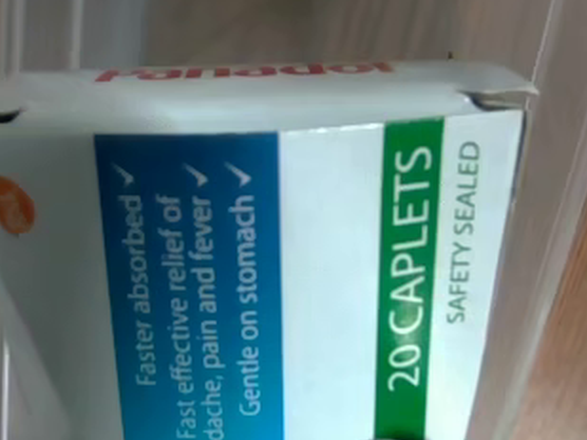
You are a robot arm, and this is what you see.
Which one's nearer, point <154, 277> or point <536, 29>?
[1] point <154, 277> [2] point <536, 29>
[1]

Tell me the distance from the viewpoint to point <240, 52>.
[1] 194.0 cm [2] 94.9 cm [3] 46.4 cm [4] 22.7 cm
[4]

Distance of point <179, 55> from the lens?
[1] 11.3 cm [2] 22.7 cm
[2]

Work out how far point <548, 46> is from the camera's viewpoint.
[1] 22.7 cm [2] 49.9 cm
[1]

What depth does the camera see point <568, 306> at?
[1] 25.8 cm [2] 15.3 cm [3] 9.1 cm
[1]

I want to know how far point <189, 57> is from the camera.
[1] 46.7 cm [2] 22.7 cm [3] 95.8 cm
[2]

How far would I have to move to get from point <240, 52> to point <189, 57> in a straight line?
[1] 0.9 cm [2] 1.9 cm
[2]

what's the real distance point <568, 306> to point <154, 277>
[1] 64.6 cm [2] 39.5 cm [3] 24.2 cm [4] 14.8 cm
[3]

